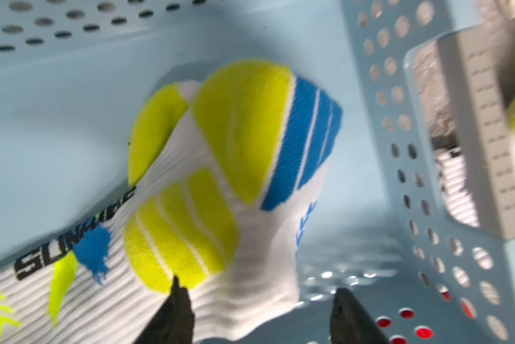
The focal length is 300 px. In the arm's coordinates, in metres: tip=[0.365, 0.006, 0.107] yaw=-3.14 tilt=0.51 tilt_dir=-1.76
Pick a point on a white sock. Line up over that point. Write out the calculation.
White sock: pixel (208, 221)
Going straight down, the gripper lands at: (258, 280)
Offset right in the picture ≈ -0.020 m
Offset up in the picture ≈ 0.020 m
Picture right, in the arm's axes = (cos(yaw), sin(yaw)) = (cos(-3.14), sin(-3.14)) = (-1.000, -0.002)
Picture up, in the arm's axes = (-sin(yaw), cos(yaw)) = (0.002, -1.000)
Move = offset right · picture right + offset up · picture up = -0.020 · (-1.000, -0.002) + 0.020 · (0.002, -1.000) = (0.020, -0.020) m
Goal = tip + move = (0.365, 0.006) + (0.020, -0.020) = (0.385, -0.014) m
Length of the move = √(0.020² + (-0.020)²) = 0.028 m
Lined up before the move (within 0.02 m)? 0.028 ≥ 0.02, so no
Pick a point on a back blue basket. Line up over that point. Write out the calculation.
Back blue basket: pixel (10, 52)
Going straight down, the gripper lands at: (258, 280)
Offset right in the picture ≈ -0.131 m
Offset up in the picture ≈ 0.096 m
Picture right, in the arm's axes = (cos(yaw), sin(yaw)) = (cos(-3.14), sin(-3.14)) = (-1.000, -0.002)
Picture up, in the arm's axes = (-sin(yaw), cos(yaw)) = (0.002, -1.000)
Move = offset right · picture right + offset up · picture up = -0.131 · (-1.000, -0.002) + 0.096 · (0.002, -1.000) = (0.131, -0.096) m
Goal = tip + move = (0.365, 0.006) + (0.131, -0.096) = (0.496, -0.090) m
Length of the move = √(0.131² + (-0.096)²) = 0.162 m
Lined up before the move (within 0.02 m)? 0.162 ≥ 0.02, so no
